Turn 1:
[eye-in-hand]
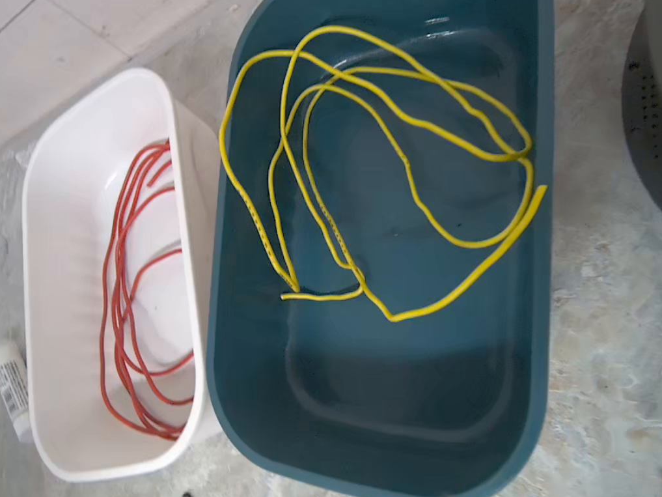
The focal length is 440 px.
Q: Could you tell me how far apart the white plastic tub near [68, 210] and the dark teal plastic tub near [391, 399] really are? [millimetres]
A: About 299 mm
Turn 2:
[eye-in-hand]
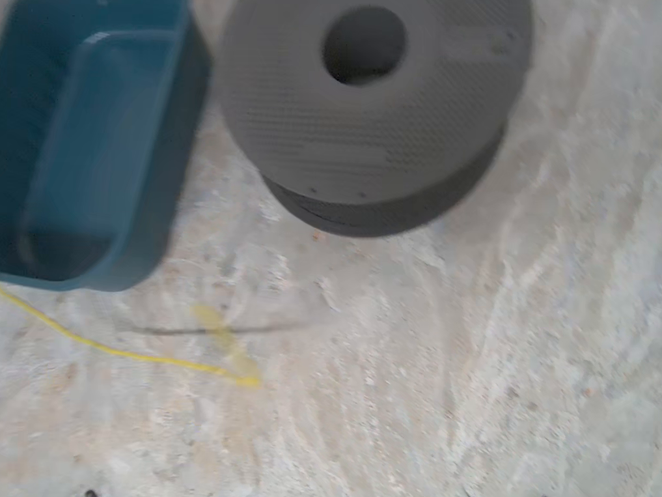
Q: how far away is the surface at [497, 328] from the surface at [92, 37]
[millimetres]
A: About 421 mm
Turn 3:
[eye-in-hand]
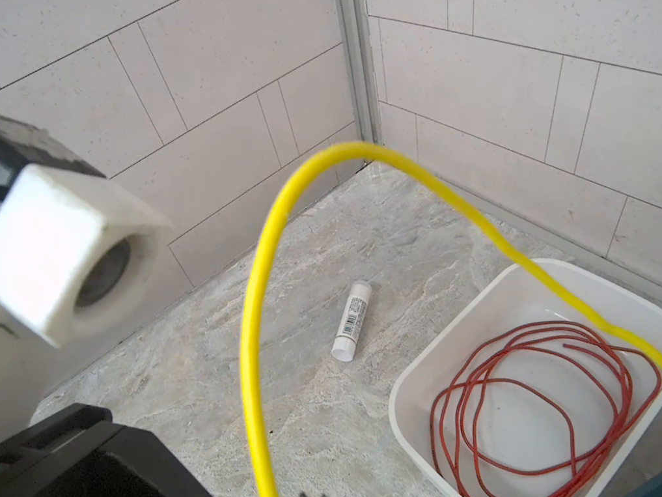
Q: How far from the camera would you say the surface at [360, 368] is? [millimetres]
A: About 486 mm
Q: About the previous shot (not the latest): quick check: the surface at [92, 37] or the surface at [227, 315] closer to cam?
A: The surface at [227, 315]
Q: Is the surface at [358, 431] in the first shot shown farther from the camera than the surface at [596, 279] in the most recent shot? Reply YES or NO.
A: NO
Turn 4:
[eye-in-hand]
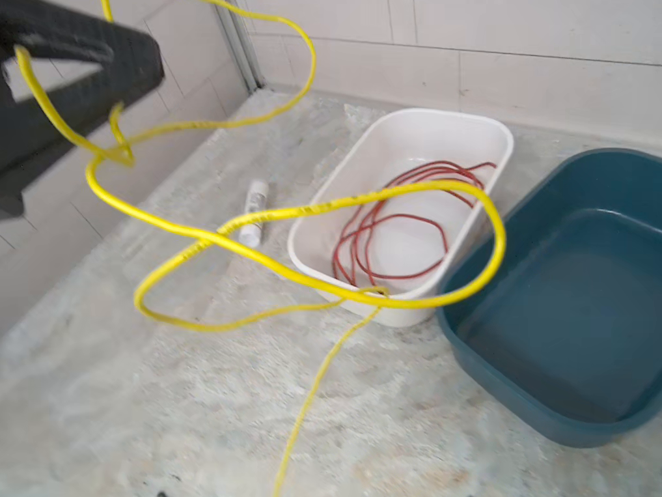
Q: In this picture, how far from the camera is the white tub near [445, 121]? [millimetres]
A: About 517 mm
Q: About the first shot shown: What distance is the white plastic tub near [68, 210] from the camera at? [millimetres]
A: About 361 mm
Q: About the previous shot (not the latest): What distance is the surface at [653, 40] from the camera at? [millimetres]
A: About 401 mm
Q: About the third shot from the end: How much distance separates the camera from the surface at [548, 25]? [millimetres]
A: About 344 mm
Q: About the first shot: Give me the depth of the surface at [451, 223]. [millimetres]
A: About 250 mm
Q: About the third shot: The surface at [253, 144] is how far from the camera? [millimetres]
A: About 664 mm
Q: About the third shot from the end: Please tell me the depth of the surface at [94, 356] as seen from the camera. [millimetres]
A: About 336 mm
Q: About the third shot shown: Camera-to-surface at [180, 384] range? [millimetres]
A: About 520 mm
